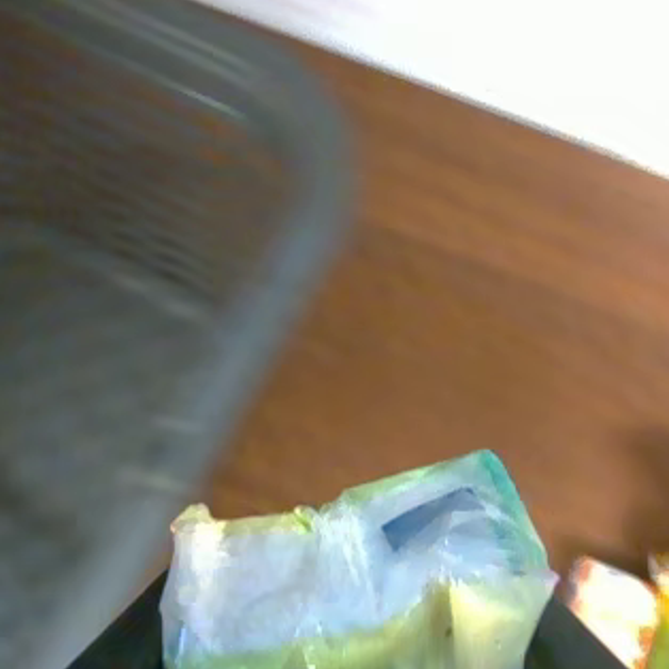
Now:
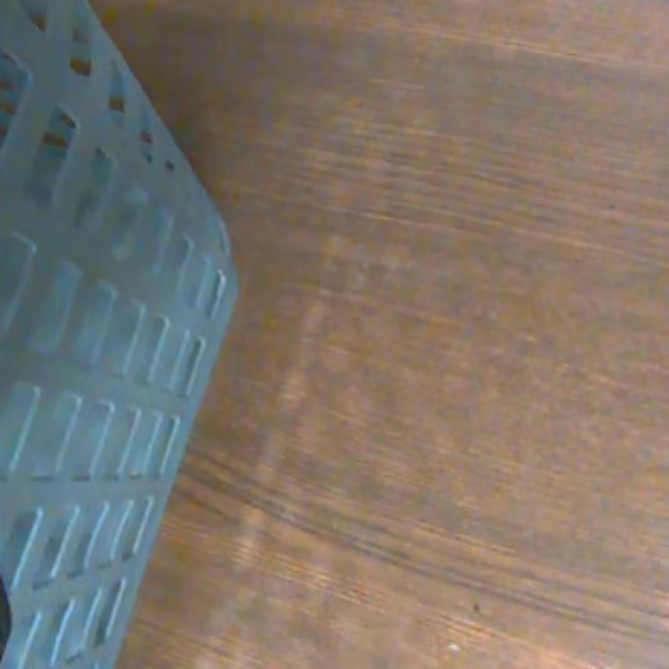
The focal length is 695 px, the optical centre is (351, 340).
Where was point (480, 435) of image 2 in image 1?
[333, 464]
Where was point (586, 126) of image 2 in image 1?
[416, 279]
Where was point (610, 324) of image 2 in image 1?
[417, 403]
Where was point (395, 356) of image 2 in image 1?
[282, 407]
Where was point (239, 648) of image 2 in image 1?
hidden
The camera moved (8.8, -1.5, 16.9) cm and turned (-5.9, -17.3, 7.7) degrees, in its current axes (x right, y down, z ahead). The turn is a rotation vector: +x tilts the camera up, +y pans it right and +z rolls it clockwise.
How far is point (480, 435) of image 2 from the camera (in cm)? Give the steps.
Match in image 1: (333, 464)
Lens distortion: small
With the camera's turn undone = (333, 464) rotated by (5.9, 17.3, -7.7) degrees = (559, 381)
Shift in x = 559 - 480 = 79 px
Pixels from centre = 559 - 351 = 208 px
Depth = (focal length * move right - pixels from centre * move ahead) / shift = (695 * 8.8 - 208 * 16.9) / 79 = (6116 - 3515.2) / 79 = 2600.8 / 79 = 32.9 cm
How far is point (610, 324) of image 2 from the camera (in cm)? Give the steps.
Match in image 1: (417, 403)
Lens distortion: small
With the camera's turn undone = (417, 403) rotated by (5.9, 17.3, -7.7) degrees = (645, 308)
Shift in x = 645 - 610 = 35 px
Pixels from centre = 645 - 351 = 294 px
Depth = (focal length * move right - pixels from centre * move ahead) / shift = (695 * 8.8 - 294 * 16.9) / 35 = (6116 - 4968.6) / 35 = 1147.4 / 35 = 32.8 cm
